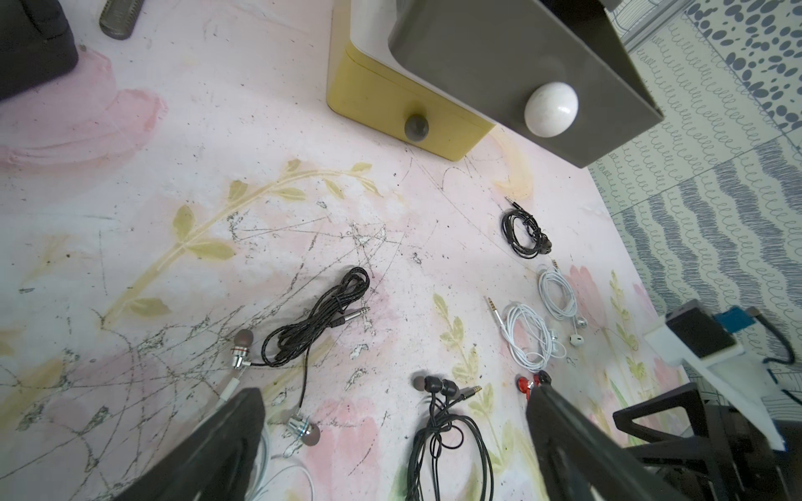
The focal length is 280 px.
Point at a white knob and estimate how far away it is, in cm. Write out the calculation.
Location: (552, 105)
Edge pixels: (534, 92), (568, 126)
Size in pixels = √((568 − 534)² + (126 − 92)²) = 48 px
Real size ≈ 2.8 cm
Distance from the camera = focal length × real size / size in pixels = 280 × 2.8 / 48 = 16.3 cm
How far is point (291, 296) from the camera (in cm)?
22.4
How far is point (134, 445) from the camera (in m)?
0.153
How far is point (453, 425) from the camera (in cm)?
25.1
